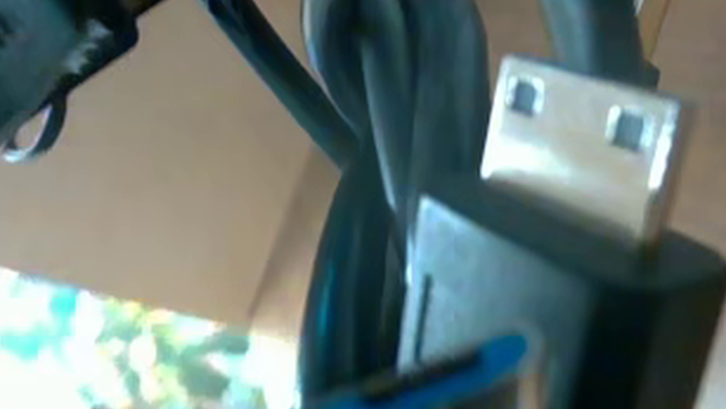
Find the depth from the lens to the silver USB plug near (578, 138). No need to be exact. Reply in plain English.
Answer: 0.09 metres or so.
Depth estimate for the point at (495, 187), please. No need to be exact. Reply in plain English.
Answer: 0.10 metres from the camera.
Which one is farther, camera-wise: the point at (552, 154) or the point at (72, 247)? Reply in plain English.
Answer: My answer is the point at (72, 247).
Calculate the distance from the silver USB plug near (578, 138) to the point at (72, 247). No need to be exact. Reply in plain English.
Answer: They're about 0.87 metres apart.
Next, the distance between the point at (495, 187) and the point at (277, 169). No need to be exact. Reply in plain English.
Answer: Straight line: 0.82 metres.
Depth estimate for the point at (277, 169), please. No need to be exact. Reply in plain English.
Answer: 0.91 metres or so.
